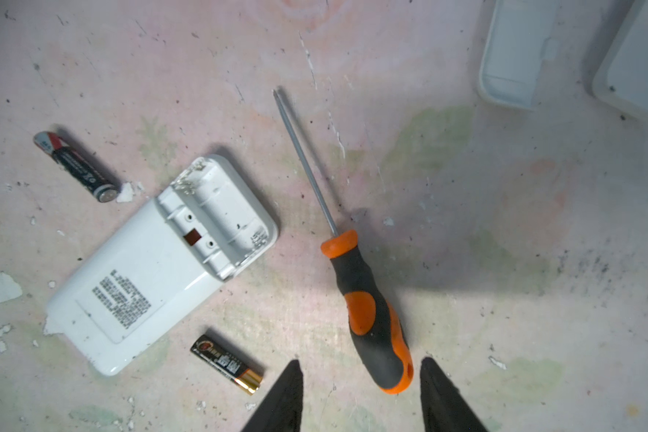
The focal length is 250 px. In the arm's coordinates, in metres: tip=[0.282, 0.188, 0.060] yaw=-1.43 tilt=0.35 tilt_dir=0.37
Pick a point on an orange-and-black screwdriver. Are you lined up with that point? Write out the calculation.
Orange-and-black screwdriver: at (366, 304)
Where the gripper would land: (359, 337)
Offset right in the picture ~ 0.003 m
Offset up in the picture ~ 0.014 m
Picture right, in the arm's axes = (cos(yaw), sin(yaw)) = (cos(-1.43), sin(-1.43)) = (0.140, -0.990)
Picture up, in the arm's axes = (-sin(yaw), cos(yaw)) = (0.990, 0.140)
Move = offset right * picture right + offset up * picture up = 0.003 * (0.140, -0.990) + 0.014 * (0.990, 0.140) = (0.014, -0.001) m
Target = tip + move = (0.282, 0.188) + (0.014, -0.001) = (0.296, 0.187) m
Length of the move = sqrt(0.014**2 + (-0.001)**2) = 0.014 m
Lined up (within 0.02 m)? 0.014 < 0.02, so yes
